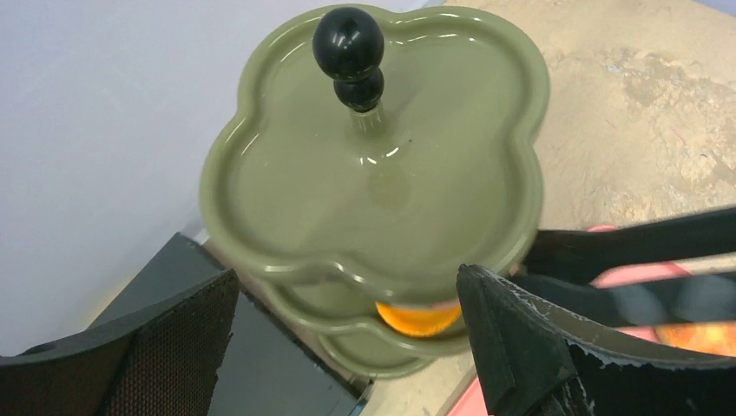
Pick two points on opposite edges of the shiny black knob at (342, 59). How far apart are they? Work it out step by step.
Real size ≈ 2.7 cm
Edge pixels: (316, 59), (381, 59)
Size in pixels = 381 - 316 = 65 px
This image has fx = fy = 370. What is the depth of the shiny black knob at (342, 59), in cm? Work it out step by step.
Distance = focal length · real size / size in pixels = 370 · 2.7 / 65 = 15.4 cm
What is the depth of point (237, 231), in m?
0.194
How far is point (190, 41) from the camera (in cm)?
35.5
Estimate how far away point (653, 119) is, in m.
0.448
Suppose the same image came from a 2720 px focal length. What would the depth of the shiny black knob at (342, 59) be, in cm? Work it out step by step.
Distance = focal length · real size / size in pixels = 2720 · 2.7 / 65 = 113.0 cm
